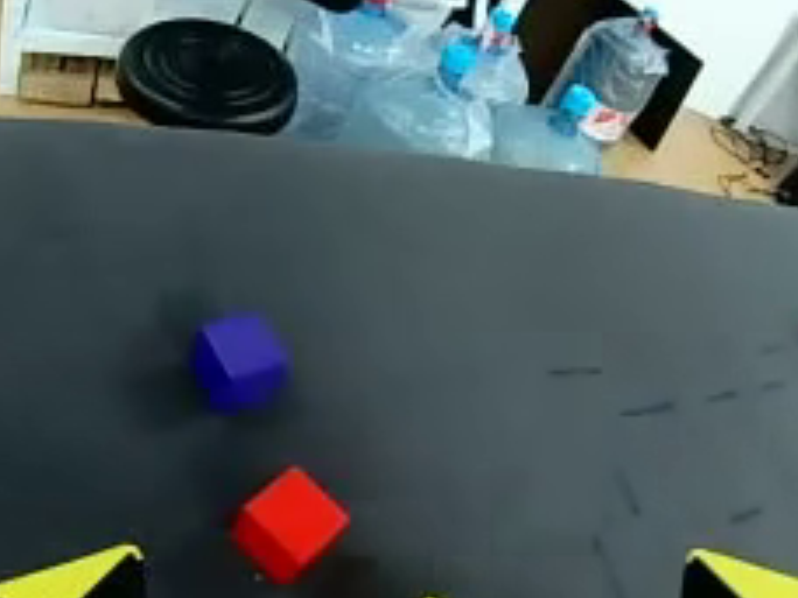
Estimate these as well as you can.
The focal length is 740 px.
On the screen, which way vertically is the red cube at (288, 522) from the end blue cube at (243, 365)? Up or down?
down
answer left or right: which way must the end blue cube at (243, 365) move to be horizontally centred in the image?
right
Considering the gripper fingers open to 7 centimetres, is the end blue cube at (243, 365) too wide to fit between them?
no
